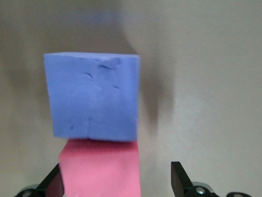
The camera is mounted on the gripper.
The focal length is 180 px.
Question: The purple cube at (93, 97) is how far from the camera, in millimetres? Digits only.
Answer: 115

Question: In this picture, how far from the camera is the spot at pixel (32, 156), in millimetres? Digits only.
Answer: 203

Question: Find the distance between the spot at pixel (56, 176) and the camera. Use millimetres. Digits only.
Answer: 126

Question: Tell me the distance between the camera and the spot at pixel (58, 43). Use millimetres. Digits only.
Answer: 167

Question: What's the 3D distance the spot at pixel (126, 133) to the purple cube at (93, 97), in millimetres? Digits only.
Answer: 33

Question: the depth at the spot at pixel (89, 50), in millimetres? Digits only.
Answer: 168

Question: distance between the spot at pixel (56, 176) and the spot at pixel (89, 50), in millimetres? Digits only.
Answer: 112

